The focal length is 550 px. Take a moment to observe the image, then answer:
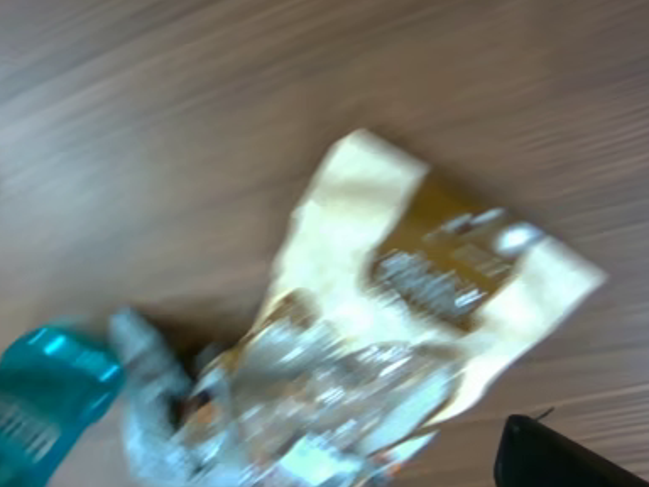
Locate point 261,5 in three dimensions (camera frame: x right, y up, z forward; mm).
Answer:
(-32, 120, 274)

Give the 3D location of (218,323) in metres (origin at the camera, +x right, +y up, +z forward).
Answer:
(-0.066, -0.050, 0.334)

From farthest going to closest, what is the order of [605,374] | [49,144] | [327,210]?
[605,374] → [49,144] → [327,210]

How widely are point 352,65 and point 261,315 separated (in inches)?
5.91

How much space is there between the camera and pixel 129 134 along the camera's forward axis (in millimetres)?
298

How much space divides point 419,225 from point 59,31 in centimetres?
22.0

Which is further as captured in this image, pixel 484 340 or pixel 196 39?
pixel 484 340

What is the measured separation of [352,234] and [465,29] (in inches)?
4.38

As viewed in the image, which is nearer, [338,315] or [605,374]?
[338,315]

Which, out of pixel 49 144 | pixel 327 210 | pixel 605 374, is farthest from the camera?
pixel 605 374

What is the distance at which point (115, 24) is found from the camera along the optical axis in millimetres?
279

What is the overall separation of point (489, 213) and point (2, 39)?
28.2 cm

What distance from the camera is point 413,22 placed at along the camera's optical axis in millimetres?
274

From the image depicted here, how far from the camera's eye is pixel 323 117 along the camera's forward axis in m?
0.291

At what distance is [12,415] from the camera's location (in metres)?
0.268

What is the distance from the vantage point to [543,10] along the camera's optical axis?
0.271 metres

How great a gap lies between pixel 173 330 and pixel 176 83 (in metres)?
0.151

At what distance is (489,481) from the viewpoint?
35.7 cm

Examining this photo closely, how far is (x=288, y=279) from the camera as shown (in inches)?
12.19

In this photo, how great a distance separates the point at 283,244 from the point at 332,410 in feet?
0.318

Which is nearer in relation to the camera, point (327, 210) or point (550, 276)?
point (327, 210)

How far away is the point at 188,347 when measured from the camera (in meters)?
0.341

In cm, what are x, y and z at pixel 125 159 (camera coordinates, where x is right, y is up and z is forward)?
(-11.5, 4.9, 30.3)
